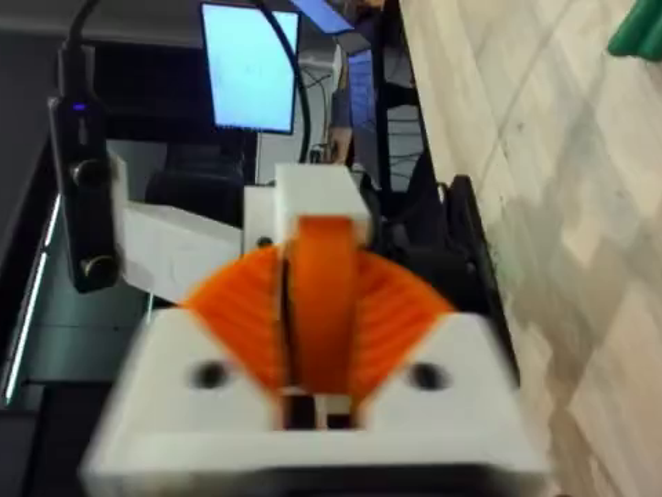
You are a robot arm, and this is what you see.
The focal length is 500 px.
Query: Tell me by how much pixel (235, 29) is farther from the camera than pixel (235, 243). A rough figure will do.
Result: 158 centimeters.
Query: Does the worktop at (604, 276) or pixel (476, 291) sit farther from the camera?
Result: Pixel (476, 291).
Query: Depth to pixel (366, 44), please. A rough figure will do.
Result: 92 centimeters.
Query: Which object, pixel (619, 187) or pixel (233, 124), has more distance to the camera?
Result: Pixel (233, 124).
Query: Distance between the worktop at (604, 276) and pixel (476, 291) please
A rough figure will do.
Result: 13 centimeters.
